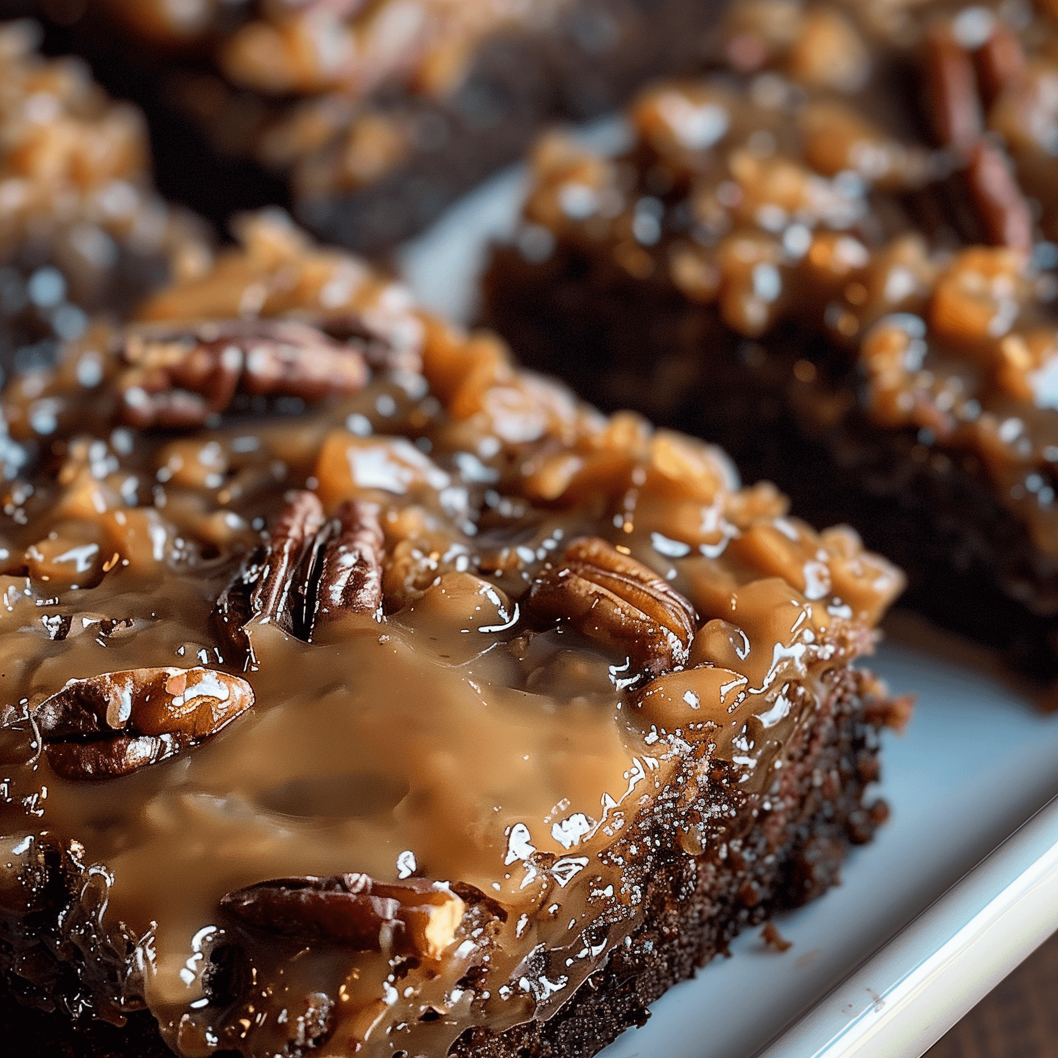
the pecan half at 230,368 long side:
3 cm
